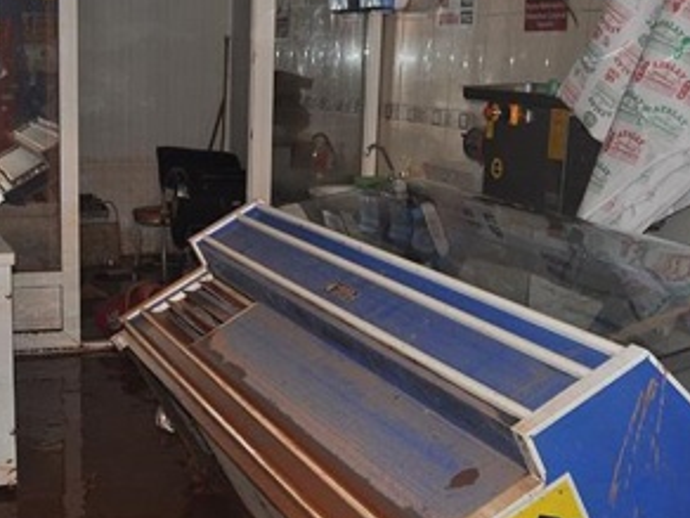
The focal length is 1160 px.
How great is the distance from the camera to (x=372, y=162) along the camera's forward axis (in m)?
5.97

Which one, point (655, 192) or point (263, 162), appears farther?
point (263, 162)

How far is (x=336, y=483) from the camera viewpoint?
2.12 m

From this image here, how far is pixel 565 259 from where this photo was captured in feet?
8.92

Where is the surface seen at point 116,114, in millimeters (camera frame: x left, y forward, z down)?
(1472, 7425, -934)

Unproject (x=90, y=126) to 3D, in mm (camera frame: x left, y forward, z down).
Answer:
(1629, 7360, -853)

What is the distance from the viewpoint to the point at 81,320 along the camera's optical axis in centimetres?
600

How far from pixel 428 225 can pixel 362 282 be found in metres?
0.61

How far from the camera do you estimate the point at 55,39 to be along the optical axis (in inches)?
210

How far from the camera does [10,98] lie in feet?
17.7

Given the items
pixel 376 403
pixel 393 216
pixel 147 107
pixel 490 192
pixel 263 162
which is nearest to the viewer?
pixel 376 403

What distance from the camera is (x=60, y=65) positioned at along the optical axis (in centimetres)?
531

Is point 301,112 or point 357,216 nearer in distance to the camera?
point 357,216

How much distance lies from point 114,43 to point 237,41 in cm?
78

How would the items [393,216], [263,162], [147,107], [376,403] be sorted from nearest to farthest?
[376,403]
[393,216]
[263,162]
[147,107]

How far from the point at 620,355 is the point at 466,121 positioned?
321 cm

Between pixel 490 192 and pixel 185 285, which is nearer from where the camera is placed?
pixel 185 285

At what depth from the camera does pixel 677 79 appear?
3.42 meters

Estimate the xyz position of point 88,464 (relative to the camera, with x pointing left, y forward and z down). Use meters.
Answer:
(0.91, 4.04, 0.73)

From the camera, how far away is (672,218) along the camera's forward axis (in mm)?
3832

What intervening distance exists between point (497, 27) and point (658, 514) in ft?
10.7

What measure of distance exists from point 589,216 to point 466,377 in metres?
1.64

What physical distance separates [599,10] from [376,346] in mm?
2291
